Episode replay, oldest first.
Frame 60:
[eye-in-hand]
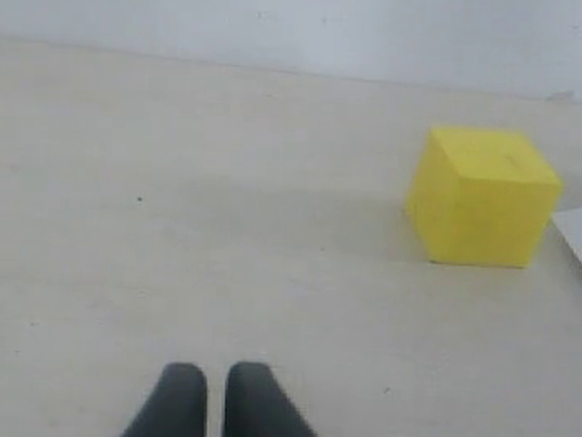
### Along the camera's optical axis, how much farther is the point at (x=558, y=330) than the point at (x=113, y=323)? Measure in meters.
0.062

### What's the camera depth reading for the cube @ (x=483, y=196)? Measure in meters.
0.462

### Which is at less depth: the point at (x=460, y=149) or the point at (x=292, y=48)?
point at (x=460, y=149)

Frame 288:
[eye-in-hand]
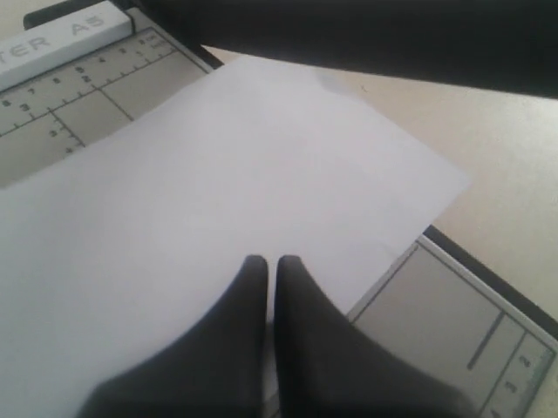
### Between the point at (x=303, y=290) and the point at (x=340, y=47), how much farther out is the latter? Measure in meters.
0.045

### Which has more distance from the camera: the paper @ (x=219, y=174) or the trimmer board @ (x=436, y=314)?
paper

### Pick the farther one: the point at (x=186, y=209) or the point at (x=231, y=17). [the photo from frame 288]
point at (x=231, y=17)

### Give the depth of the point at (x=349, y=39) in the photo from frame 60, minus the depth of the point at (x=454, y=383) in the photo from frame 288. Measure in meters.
0.571

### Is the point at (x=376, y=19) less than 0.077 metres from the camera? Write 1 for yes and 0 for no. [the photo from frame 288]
0

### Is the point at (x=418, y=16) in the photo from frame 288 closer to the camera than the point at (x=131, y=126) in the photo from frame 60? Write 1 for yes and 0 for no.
1

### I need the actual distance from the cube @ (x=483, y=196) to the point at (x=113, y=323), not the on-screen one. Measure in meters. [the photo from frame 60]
0.218

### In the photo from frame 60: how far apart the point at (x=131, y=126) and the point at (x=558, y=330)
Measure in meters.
0.312

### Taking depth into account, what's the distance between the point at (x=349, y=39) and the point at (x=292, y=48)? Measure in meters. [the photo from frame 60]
0.049

